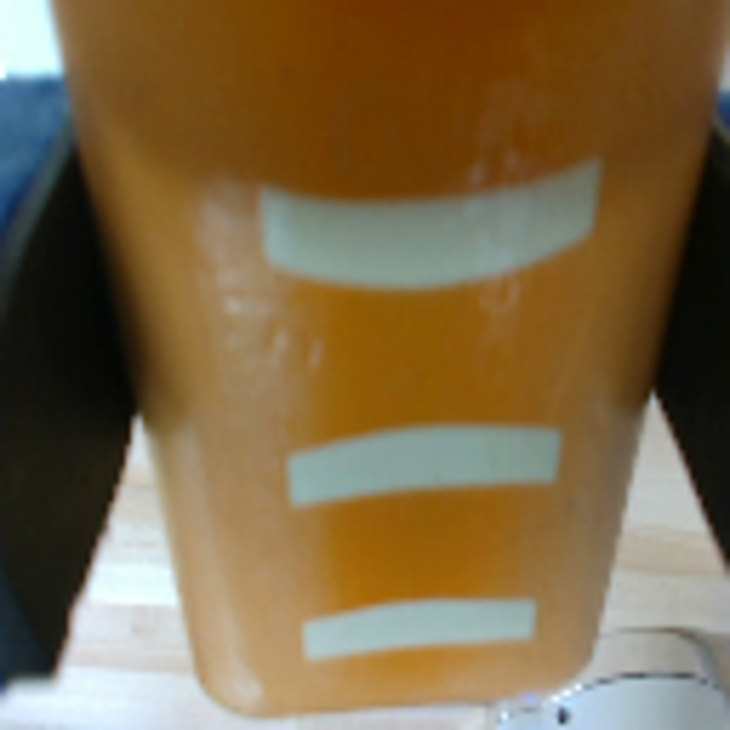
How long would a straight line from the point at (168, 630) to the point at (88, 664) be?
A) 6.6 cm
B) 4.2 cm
A
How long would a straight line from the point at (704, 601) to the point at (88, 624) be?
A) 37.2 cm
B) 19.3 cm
A
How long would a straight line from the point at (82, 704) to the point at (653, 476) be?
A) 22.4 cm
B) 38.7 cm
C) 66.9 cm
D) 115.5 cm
B
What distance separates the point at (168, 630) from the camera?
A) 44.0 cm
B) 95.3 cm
A
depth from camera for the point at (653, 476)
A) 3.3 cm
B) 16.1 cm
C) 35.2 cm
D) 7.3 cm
C
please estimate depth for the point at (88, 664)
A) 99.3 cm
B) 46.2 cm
B
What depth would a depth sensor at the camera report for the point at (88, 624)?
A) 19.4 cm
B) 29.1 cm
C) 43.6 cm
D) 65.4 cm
C
